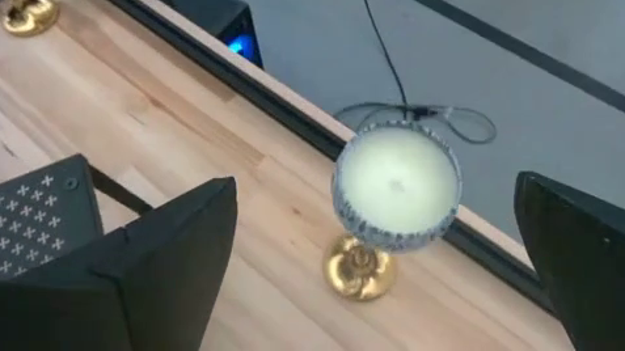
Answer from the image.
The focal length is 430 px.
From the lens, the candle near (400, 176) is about 20.1 cm away.
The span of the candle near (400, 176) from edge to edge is 5.4 cm.
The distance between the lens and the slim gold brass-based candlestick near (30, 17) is 53.3 cm.
